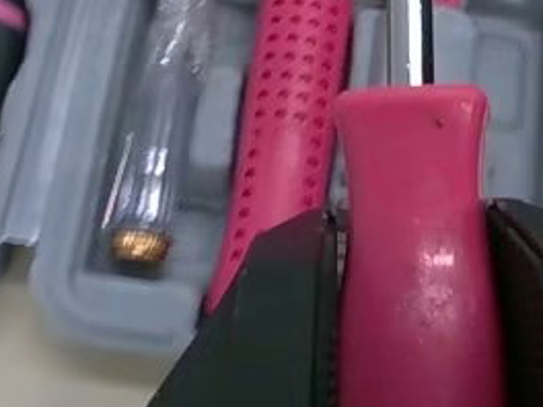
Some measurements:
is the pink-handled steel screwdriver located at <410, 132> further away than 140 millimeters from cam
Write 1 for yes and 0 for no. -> 0
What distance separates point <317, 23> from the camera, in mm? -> The depth is 188 millimeters.
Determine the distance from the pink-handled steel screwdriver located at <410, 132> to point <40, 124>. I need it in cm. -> roughly 11.5 centimeters
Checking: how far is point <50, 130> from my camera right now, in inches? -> It's about 7.1 inches away.
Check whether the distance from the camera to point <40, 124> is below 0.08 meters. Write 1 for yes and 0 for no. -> 0
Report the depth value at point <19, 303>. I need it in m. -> Its depth is about 0.186 meters.
